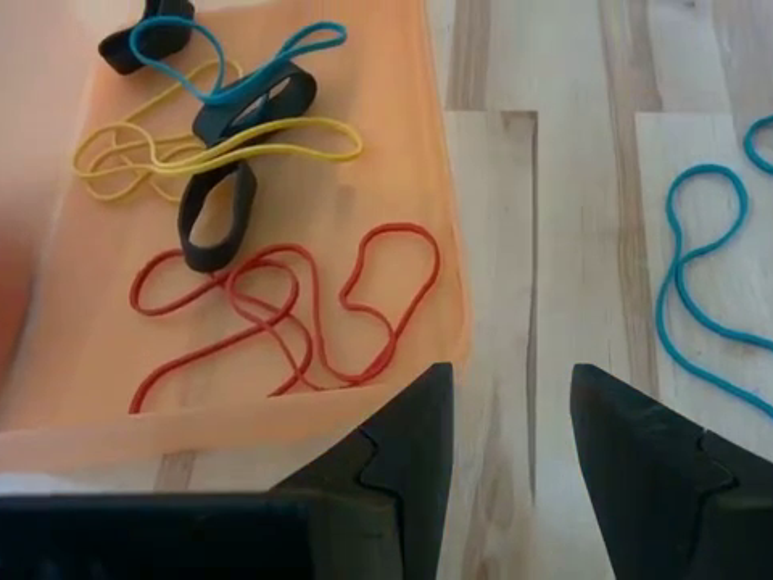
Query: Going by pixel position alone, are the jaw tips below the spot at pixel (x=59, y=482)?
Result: no
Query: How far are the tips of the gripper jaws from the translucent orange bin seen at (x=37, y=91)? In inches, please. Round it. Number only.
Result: 12
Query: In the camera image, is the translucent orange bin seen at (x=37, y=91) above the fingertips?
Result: yes
